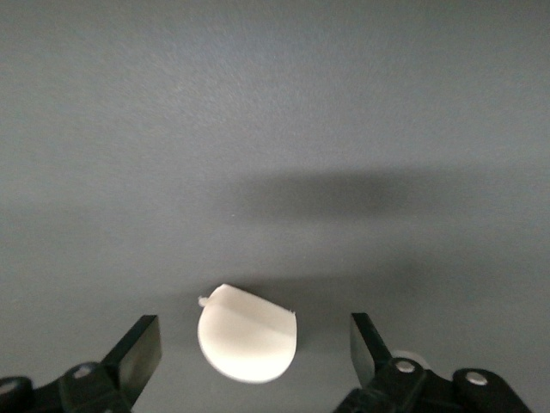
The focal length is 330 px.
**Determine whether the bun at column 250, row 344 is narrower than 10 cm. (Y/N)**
Y.

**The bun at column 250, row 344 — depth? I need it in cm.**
About 20.0 cm.

